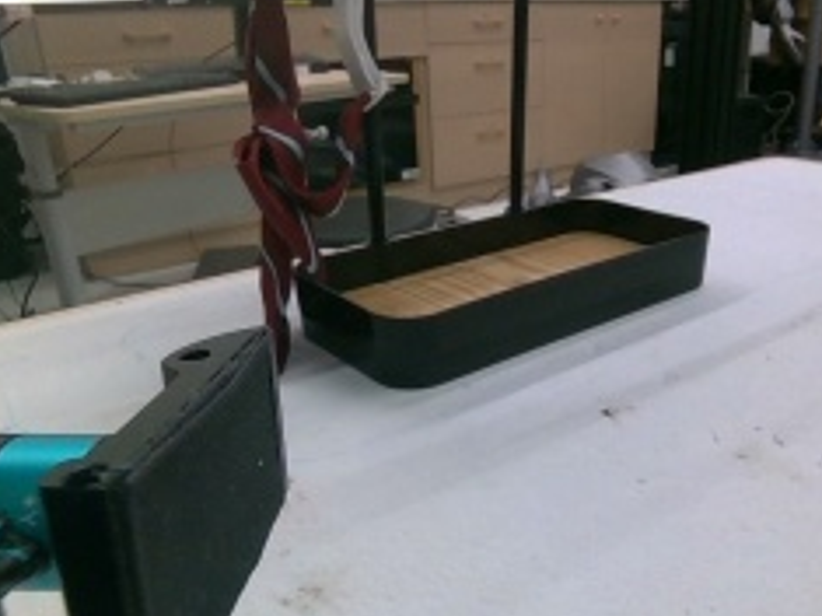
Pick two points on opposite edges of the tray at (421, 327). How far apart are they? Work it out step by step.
Physical span: about 20.0 cm
Edge pixels: (310, 336), (705, 246)
Span in pixels = sqrt((705 - 310)^2 + (336 - 246)^2) = 405 px
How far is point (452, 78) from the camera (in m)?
2.872
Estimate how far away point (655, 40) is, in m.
3.340
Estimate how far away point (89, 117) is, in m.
1.246
